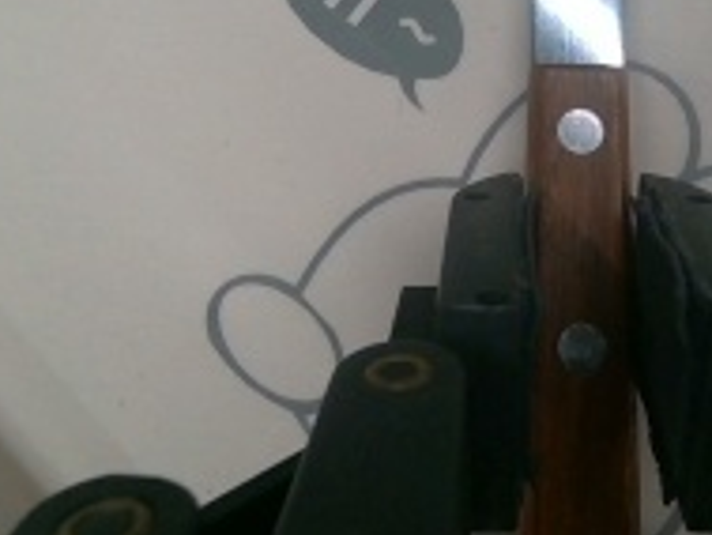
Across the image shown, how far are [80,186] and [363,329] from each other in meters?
0.046

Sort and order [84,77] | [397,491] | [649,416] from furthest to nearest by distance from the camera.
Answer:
[84,77]
[649,416]
[397,491]

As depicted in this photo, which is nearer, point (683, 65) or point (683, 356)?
point (683, 356)

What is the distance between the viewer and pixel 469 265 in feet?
0.260

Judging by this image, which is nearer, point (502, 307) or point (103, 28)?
point (502, 307)

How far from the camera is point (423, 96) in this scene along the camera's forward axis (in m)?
0.116

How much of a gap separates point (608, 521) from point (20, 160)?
0.316 ft

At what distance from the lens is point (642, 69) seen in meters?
0.107

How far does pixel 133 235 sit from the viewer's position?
12.4 centimetres

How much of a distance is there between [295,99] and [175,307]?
0.034 metres

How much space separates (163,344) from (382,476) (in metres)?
0.067

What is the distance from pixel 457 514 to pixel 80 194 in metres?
0.088

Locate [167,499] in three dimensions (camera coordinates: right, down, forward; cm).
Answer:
(-1.4, 1.7, 6.6)

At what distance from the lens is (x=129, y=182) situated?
124 millimetres

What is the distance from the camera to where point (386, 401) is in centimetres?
6.8

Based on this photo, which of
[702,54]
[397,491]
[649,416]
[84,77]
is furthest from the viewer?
[84,77]

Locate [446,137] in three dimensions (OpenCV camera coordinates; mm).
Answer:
(13, -18, 114)

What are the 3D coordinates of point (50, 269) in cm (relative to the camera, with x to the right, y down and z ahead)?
(-4.2, 0.0, 12.6)

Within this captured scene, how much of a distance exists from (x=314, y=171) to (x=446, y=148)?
19 mm

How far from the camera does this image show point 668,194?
86mm

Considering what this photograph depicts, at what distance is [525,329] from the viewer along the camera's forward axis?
0.073 m

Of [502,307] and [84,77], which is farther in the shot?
[84,77]

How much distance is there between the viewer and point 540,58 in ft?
0.314
